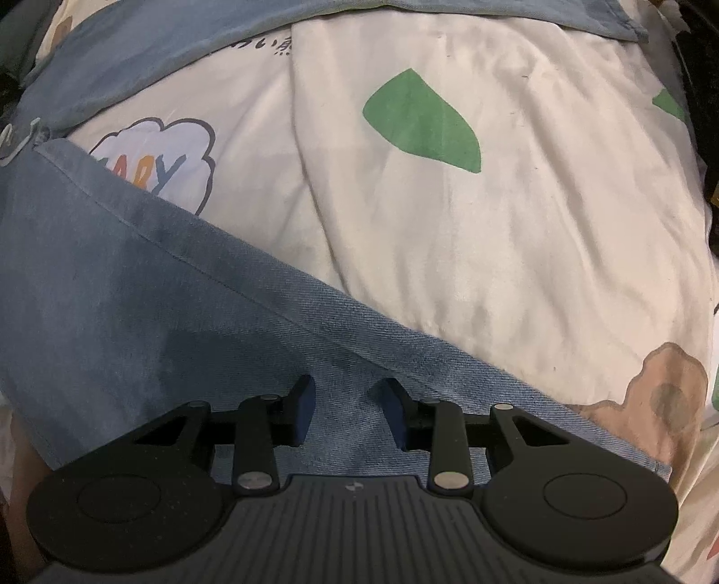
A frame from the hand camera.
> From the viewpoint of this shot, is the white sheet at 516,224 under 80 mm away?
no
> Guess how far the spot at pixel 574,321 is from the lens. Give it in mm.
139 mm
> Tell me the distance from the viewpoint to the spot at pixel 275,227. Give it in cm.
16.7 cm
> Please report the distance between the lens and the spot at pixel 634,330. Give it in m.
0.130 m
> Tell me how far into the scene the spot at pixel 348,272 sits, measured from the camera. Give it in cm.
15.8 cm
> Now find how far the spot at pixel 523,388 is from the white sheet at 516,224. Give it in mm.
79 mm
